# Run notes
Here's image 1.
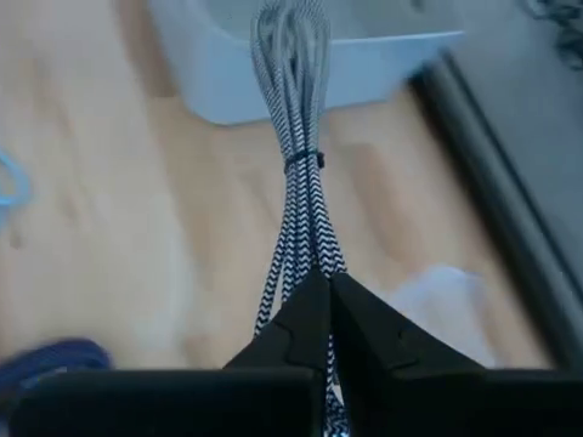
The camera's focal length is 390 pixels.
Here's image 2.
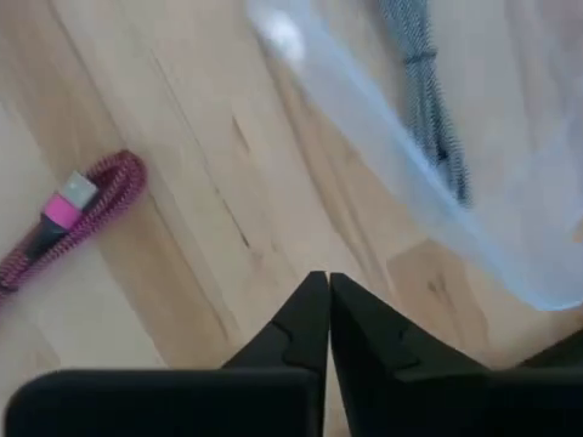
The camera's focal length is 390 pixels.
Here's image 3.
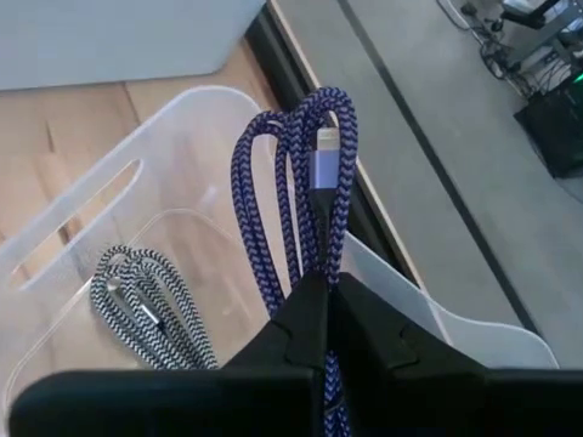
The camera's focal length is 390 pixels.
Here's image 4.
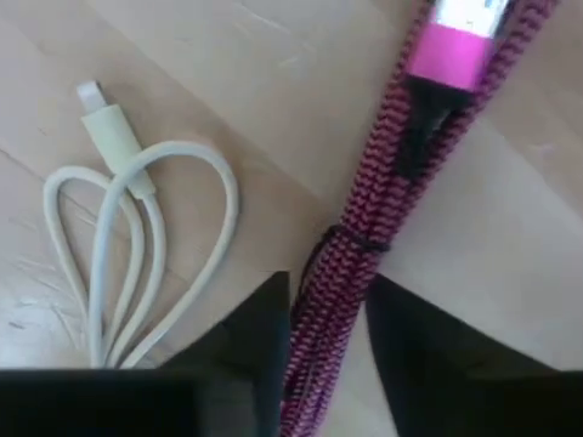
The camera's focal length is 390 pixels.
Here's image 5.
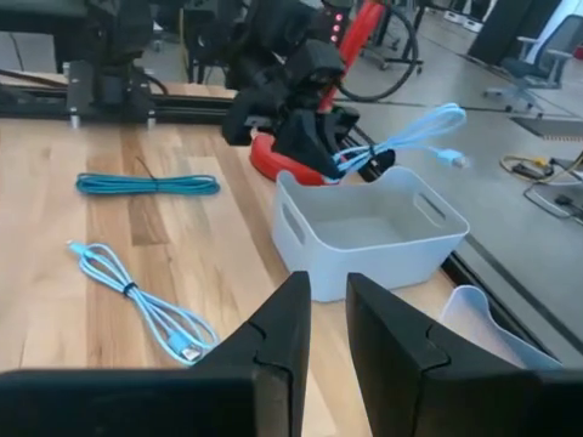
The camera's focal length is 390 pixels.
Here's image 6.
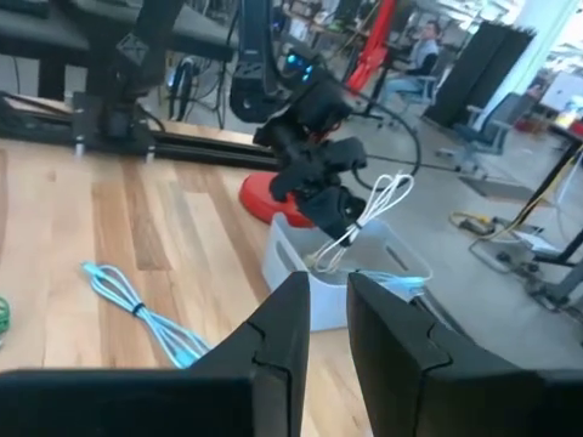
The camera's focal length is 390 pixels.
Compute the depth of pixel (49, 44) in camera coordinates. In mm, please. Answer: 850 millimeters.
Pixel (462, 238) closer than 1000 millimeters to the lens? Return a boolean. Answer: False
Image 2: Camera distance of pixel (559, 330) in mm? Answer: 247 millimeters.
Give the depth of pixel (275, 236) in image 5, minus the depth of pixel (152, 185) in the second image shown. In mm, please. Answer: 278 millimeters.
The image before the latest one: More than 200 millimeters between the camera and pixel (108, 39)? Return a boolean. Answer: True
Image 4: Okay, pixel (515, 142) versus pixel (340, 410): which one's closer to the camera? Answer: Pixel (515, 142).
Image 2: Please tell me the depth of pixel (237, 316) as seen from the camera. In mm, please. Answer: 205 millimeters.
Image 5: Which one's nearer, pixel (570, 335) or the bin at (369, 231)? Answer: The bin at (369, 231).
